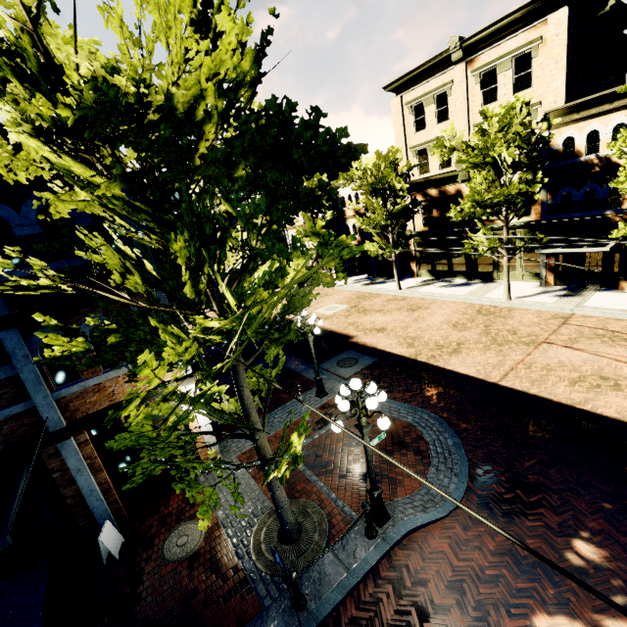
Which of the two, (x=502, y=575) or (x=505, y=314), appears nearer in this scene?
(x=502, y=575)

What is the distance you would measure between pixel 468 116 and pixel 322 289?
1760 centimetres

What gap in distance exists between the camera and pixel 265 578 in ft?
21.5

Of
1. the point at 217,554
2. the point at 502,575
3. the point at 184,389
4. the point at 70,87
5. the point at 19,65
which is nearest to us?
the point at 19,65

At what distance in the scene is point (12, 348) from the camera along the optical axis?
6645 mm

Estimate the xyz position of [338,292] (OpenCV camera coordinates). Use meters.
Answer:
(2.30, -1.94, 28.81)

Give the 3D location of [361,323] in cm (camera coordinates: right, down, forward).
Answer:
(303, 66, 2000)

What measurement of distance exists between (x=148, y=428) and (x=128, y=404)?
3604mm

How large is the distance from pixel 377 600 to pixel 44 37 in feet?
30.4

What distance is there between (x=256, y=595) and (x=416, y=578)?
321 cm

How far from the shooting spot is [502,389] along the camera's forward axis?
11.1 m

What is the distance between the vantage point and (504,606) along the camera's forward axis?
5.47 metres

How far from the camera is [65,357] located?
467 centimetres

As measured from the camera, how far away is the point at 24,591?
732cm

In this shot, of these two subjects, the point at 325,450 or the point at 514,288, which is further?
the point at 514,288

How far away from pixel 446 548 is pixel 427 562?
0.52 meters

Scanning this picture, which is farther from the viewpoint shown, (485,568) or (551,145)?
(551,145)

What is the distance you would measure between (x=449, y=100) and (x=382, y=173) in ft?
20.1

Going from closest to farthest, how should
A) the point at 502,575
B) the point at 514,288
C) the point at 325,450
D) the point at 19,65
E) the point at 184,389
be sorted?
the point at 19,65 < the point at 502,575 < the point at 184,389 < the point at 325,450 < the point at 514,288

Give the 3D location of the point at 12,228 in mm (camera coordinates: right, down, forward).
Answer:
(-6257, -1760, 6512)

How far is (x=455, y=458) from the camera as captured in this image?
8594 mm

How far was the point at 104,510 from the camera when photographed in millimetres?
8070

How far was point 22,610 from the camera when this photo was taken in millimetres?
6898
